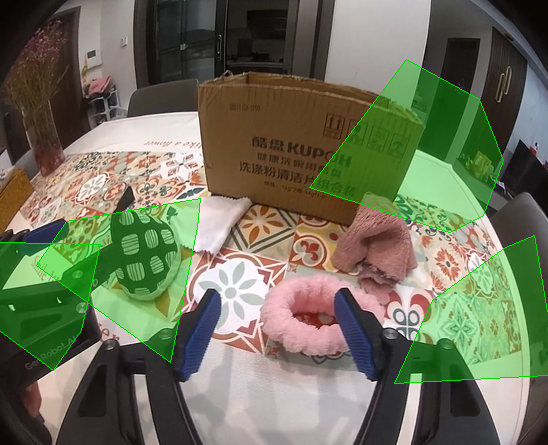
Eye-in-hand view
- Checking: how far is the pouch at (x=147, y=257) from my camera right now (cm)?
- ~16.3cm.
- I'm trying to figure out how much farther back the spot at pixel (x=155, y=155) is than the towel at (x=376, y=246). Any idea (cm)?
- ~16.8cm.
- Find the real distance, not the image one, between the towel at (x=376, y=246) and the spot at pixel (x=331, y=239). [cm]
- ~5.9cm.
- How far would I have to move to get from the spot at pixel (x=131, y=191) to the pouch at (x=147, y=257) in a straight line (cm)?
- ~6.4cm.
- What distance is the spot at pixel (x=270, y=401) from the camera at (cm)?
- ~12.9cm.
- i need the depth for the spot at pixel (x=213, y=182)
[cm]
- ~26.2cm.
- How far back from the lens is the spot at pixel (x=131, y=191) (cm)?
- ~12.7cm.
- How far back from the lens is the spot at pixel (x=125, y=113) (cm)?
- ~124.9cm.
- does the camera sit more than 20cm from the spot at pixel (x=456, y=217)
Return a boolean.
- True
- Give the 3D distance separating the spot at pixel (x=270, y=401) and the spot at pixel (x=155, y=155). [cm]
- ~45.6cm.
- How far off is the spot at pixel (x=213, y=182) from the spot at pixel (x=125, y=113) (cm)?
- ~187.2cm.
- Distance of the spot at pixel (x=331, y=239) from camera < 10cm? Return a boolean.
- False
